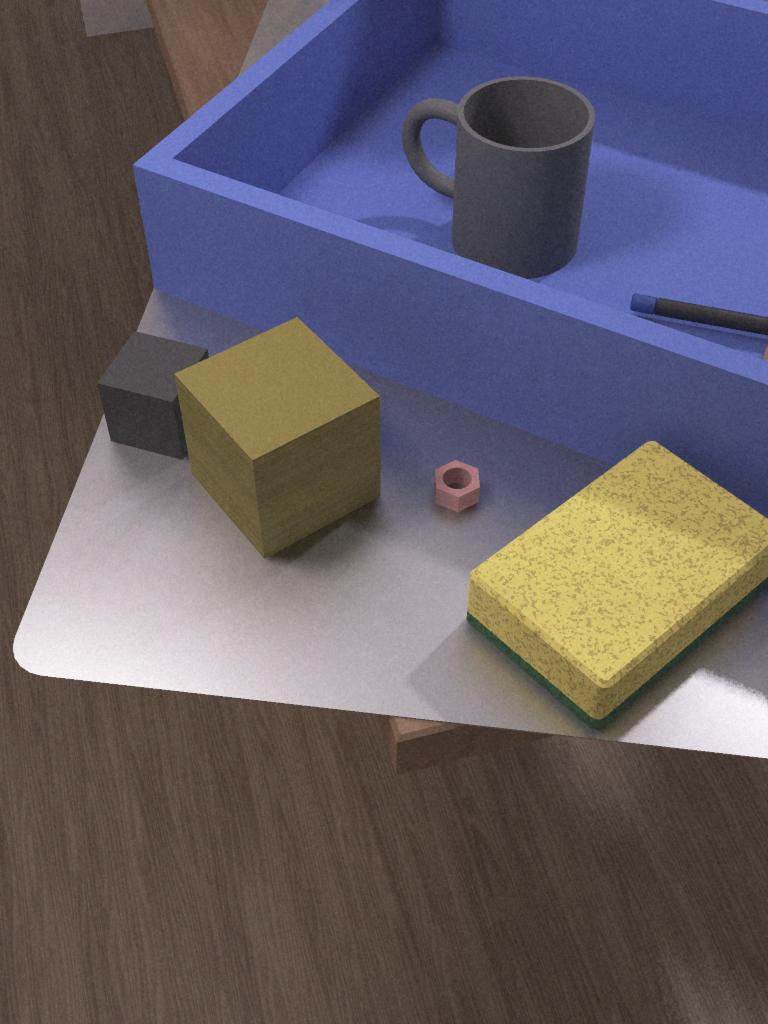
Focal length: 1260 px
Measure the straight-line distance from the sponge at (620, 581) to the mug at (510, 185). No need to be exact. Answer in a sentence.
The straight-line distance between the sponge at (620, 581) and the mug at (510, 185) is 0.23 meters.
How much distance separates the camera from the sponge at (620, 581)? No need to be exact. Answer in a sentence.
The camera sees the sponge at (620, 581) at a depth of 0.49 meters.
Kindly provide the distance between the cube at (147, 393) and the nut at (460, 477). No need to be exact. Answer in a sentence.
In the real scene, the cube at (147, 393) and the nut at (460, 477) are separated by 0.14 meters, point to point.
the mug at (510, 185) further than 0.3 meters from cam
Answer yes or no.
Yes.
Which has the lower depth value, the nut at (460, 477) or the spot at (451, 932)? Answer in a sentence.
Comparing the nut at (460, 477) with the spot at (451, 932), the nearer to the camera is the nut at (460, 477).
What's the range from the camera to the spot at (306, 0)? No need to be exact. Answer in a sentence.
The spot at (306, 0) has a depth from the camera of 0.86 meters.
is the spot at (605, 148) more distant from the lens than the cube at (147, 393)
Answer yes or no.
Yes.
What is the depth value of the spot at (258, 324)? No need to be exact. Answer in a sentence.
Looking through the camera, the spot at (258, 324) is about 0.64 meters away.
